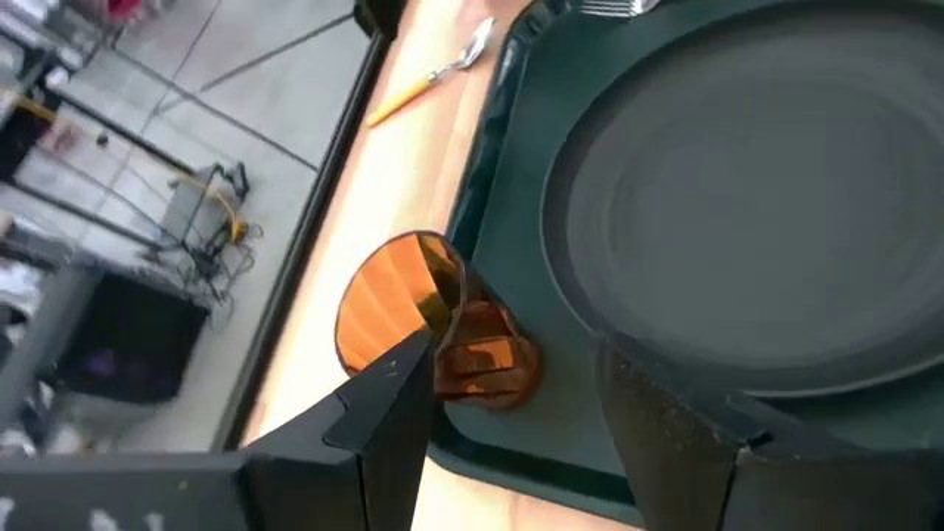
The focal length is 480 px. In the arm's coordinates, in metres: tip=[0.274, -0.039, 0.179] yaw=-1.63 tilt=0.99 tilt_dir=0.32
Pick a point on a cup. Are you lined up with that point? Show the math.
Cup: pixel (428, 317)
Spot straight below the gripper: (677, 470)
Gap right in the picture: about -0.122 m
Gap up in the picture: about 0.092 m
Picture right, in the arm's axes = (cos(yaw), sin(yaw)) = (cos(-1.63), sin(-1.63)) = (-0.059, -0.998)
Picture up, in the arm's axes = (-sin(yaw), cos(yaw)) = (0.998, -0.059)
Move = gap right * picture right + gap up * picture up = -0.122 * (-0.059, -0.998) + 0.092 * (0.998, -0.059) = (0.099, 0.116) m
Goal = tip + move = (0.274, -0.039) + (0.099, 0.116) = (0.373, 0.077) m
Distance to move = sqrt(0.099^2 + 0.116^2) = 0.153 m
Lined up (within 0.02 m)? 0.153 >= 0.02, so no
